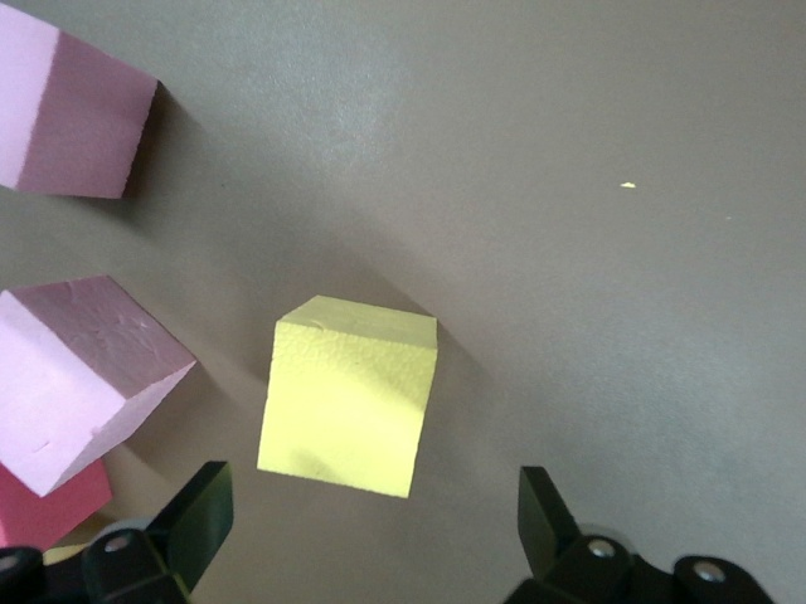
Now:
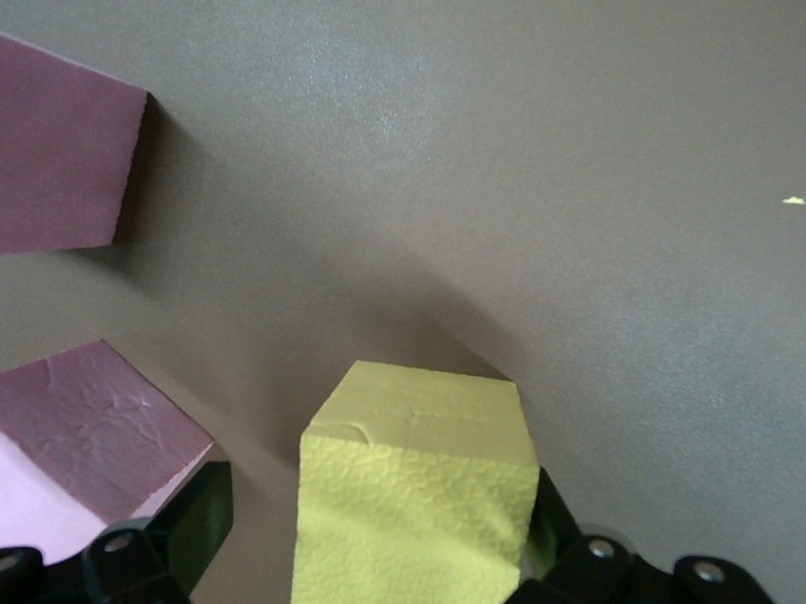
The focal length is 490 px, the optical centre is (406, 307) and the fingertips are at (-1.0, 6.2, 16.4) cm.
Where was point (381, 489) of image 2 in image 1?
[329, 363]
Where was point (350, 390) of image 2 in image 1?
[312, 307]
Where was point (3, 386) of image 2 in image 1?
[40, 295]
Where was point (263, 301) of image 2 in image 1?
[242, 247]
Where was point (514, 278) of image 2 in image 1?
[434, 235]
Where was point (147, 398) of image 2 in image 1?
[145, 321]
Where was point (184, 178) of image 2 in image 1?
[183, 148]
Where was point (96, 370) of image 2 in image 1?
[105, 296]
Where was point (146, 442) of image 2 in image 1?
[146, 350]
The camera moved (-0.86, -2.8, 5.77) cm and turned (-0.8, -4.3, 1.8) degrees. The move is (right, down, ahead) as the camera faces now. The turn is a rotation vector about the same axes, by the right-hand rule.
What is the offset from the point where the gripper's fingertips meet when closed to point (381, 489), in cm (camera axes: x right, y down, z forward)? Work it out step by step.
Same point in image 1: (329, 363)
Lens distortion: small
Without the rotation = (329, 363) rotated by (0.8, 4.3, -1.8) degrees = (368, 357)
Shift in y = 357 - 489 = -132 px
Pixels from centre = 357 - 307 = 50 px
Depth = (focal length * move down - pixels from centre * move ahead) / shift = (490 * (-2.8) - 50 * 5.77) / (-132) = (-1372 - 288.5) / (-132) = -1660.5 / (-132) = 12.6 cm
Right of the camera = (x - centre x) * depth / focal length = (381 - 406) * 12.6 / 490 = -0.6 cm
Down from the camera = (y - centre y) * depth / focal length = (489 - 307) * 12.6 / 490 = 4.7 cm
Offset = (right, down, depth) - fingertips = (-0.6, 4.7, 12.6) - (-1.0, 6.2, 16.4) = (0.4, -1.5, -3.8) cm
Between the fingers? no
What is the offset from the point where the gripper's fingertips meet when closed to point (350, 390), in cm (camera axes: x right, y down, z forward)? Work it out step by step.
Same point in image 1: (312, 307)
Lens distortion: small
Without the rotation = (312, 307) rotated by (0.8, 4.3, -1.8) degrees = (350, 303)
Shift in y = 303 - 390 = -87 px
Pixels from centre = 303 - 307 = -4 px
Depth = (focal length * move down - pixels from centre * move ahead) / shift = (490 * (-2.8) - (-4) * 5.77) / (-87) = (-1372 - (-23.08)) / (-87) = -1348.92 / (-87) = 15.5 cm
Right of the camera = (x - centre x) * depth / focal length = (350 - 406) * 15.5 / 490 = -1.8 cm
Down from the camera = (y - centre y) * depth / focal length = (390 - 307) * 15.5 / 490 = 2.6 cm
Offset = (right, down, depth) - fingertips = (-1.8, 2.6, 15.5) - (-1.0, 6.2, 16.4) = (-0.8, -3.6, -0.9) cm
Between the fingers? no
